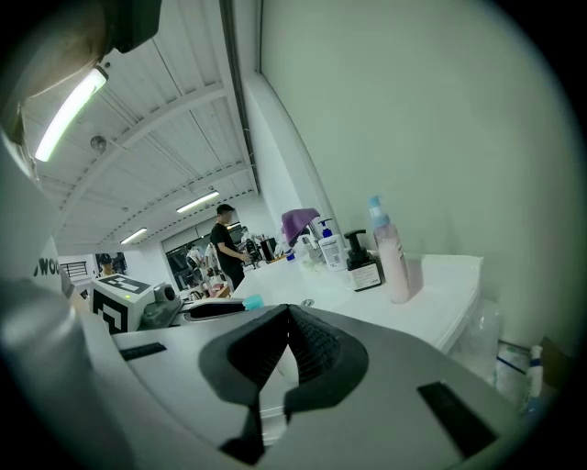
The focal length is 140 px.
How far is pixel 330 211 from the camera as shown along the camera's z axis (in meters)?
0.821

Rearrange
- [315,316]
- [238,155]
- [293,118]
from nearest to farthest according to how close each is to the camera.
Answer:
[315,316], [293,118], [238,155]

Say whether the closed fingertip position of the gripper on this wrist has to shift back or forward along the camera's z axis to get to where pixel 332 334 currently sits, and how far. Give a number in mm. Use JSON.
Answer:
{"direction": "back", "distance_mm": 43}

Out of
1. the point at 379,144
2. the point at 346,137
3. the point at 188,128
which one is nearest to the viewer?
the point at 379,144

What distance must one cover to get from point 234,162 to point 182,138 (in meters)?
1.366

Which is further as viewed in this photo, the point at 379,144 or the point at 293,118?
the point at 293,118

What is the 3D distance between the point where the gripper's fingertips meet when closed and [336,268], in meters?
0.314

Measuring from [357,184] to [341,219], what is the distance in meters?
0.267

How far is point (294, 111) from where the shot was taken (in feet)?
2.376

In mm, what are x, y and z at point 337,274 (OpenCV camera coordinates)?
(137, 117, 395)

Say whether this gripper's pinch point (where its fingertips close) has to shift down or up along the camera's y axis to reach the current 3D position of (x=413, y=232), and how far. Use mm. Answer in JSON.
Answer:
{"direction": "up", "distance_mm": 63}

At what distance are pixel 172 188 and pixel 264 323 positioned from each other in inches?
153.29

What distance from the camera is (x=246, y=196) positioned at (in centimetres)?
349.7

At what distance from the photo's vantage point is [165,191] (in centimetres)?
250.4

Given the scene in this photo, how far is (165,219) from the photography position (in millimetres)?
3141

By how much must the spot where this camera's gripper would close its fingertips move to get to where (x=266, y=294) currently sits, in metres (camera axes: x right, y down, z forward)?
(-0.084, 0.163, 0.381)

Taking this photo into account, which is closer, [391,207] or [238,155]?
[391,207]

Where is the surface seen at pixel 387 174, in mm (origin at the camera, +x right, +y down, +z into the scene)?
(315, -199, 379)

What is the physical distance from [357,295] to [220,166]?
3484 millimetres

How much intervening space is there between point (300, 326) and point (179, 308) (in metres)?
0.155

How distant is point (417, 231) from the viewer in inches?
13.46

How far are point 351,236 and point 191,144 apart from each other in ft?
9.188

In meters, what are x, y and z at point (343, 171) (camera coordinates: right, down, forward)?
(0.243, -0.299, 0.587)

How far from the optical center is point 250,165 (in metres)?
2.864

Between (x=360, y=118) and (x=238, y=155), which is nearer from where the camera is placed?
(x=360, y=118)

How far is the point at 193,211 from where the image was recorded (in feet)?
11.095

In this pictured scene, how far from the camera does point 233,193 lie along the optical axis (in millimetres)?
3446
